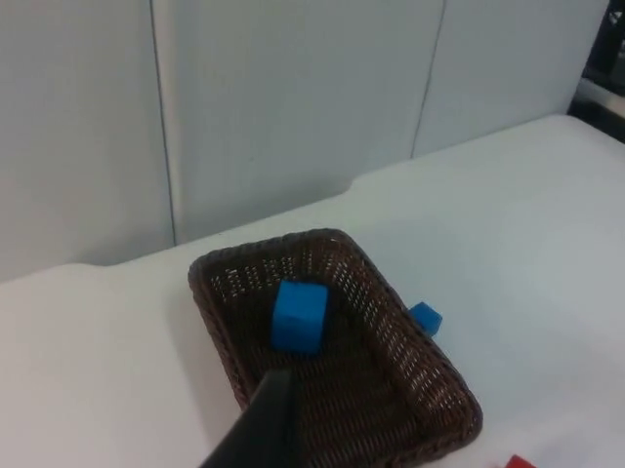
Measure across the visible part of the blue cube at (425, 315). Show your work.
Actual size: about 3.6 cm
Edge pixels: (416, 304), (438, 331)
Size in the image = sqrt((438 - 416)^2 + (331 - 304)^2) = 35 px
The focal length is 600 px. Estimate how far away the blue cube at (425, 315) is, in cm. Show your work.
Depth = focal length * actual size / size in the image = 600 * 3.6 / 35 = 61.7 cm
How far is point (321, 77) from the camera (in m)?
0.743
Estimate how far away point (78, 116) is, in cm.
60.1
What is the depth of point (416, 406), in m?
0.570
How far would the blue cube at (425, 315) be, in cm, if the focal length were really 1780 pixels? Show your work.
Depth = focal length * actual size / size in the image = 1780 * 3.6 / 35 = 183.1 cm
